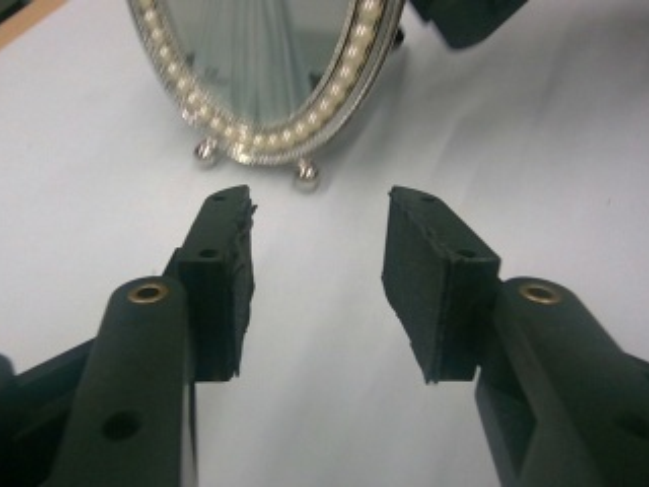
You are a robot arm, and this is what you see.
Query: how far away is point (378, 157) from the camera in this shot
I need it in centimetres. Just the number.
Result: 21.1
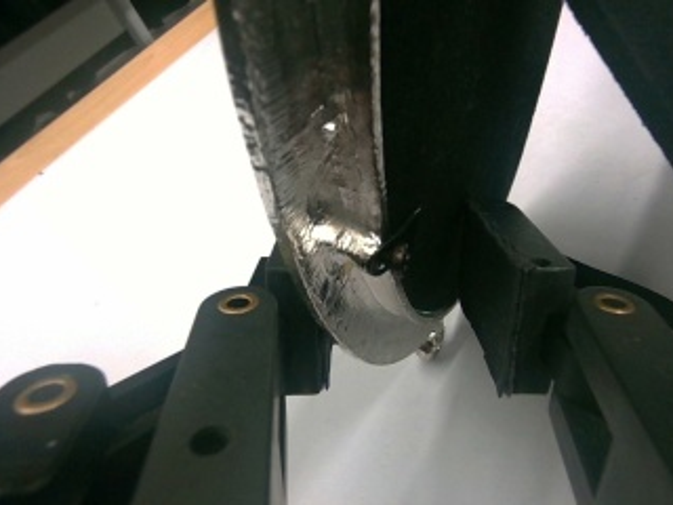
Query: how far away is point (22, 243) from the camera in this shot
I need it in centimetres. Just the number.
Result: 25.9
